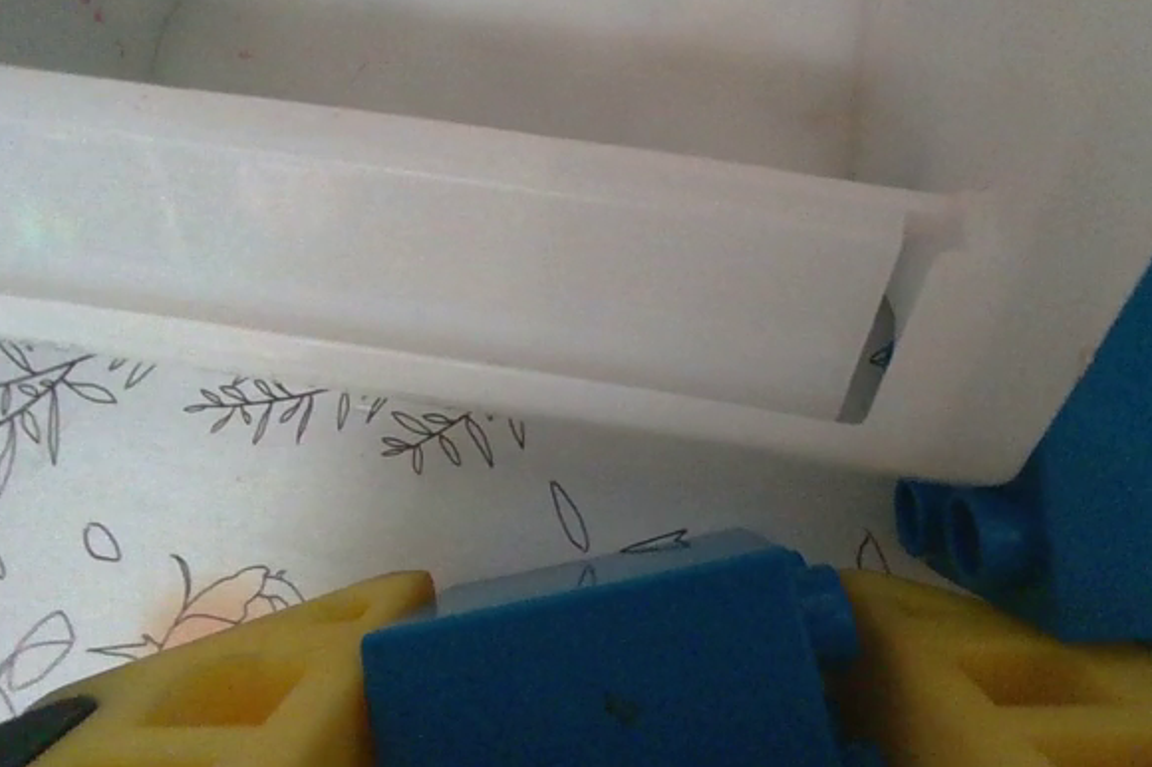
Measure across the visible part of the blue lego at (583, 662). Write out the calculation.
Real size: about 4.3 cm
Edges: (364, 664), (849, 660)
Apparent size = sqrt((849 - 364)^2 + (664 - 660)^2) = 485 px
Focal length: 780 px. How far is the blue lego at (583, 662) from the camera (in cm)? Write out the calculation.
Distance from the camera = focal length * real size / apparent size = 780 * 4.3 / 485 = 6.9 cm
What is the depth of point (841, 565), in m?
0.10
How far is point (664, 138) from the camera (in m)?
0.11
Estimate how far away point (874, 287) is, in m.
0.06
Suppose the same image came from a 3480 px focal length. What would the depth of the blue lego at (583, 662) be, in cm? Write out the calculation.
Distance from the camera = focal length * real size / apparent size = 3480 * 4.3 / 485 = 30.9 cm
